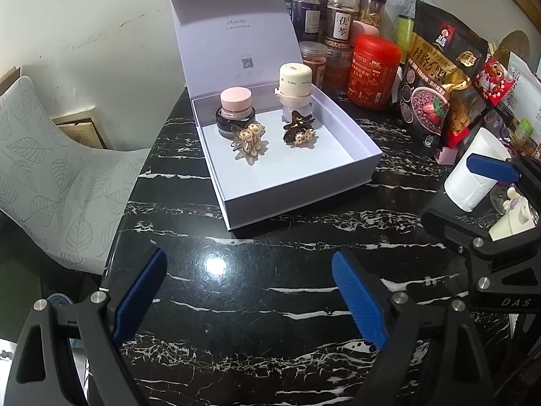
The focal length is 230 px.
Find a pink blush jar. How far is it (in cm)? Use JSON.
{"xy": [236, 110], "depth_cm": 34.6}
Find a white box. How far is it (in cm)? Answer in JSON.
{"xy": [230, 15], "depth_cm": 34.0}
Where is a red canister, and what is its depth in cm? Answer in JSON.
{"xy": [375, 61], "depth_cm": 34.7}
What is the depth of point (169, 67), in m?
0.585
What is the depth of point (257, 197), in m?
0.245
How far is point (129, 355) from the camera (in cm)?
17.4
